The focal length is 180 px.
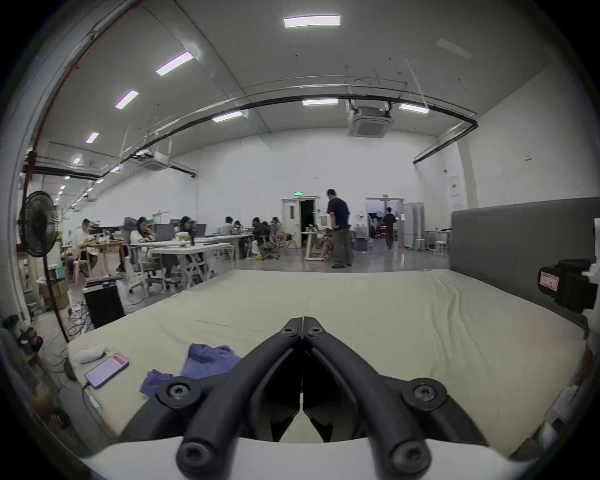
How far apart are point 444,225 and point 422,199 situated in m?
1.632

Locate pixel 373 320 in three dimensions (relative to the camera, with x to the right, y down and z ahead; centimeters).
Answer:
(29.3, 31.8, 63.0)

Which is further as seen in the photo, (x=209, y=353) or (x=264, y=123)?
(x=264, y=123)

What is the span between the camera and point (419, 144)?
20.701ft

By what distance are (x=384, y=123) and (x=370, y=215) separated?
439.0 centimetres

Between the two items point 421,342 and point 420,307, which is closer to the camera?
point 421,342

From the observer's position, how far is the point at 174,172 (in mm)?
8011

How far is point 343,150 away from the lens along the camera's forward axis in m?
6.885

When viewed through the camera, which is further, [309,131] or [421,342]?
[309,131]

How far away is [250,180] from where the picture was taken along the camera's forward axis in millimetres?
7481

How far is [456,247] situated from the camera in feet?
3.650

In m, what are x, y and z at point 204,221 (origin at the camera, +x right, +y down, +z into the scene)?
(-4.674, -0.948, 7.897)

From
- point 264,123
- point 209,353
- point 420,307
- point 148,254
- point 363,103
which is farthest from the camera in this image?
point 264,123

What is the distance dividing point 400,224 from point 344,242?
448.0 cm

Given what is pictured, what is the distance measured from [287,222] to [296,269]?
375.7cm

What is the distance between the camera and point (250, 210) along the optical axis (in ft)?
24.830

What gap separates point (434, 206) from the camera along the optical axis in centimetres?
643.4

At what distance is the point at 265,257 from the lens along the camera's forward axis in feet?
16.380

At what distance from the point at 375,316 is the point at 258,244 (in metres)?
4.488

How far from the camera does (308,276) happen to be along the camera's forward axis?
1354 millimetres

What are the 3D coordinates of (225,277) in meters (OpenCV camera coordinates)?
(-0.592, 0.286, 1.305)

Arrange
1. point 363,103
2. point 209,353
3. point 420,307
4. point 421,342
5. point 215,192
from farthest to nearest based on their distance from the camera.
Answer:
point 215,192 → point 363,103 → point 420,307 → point 421,342 → point 209,353

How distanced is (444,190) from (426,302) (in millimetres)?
8652
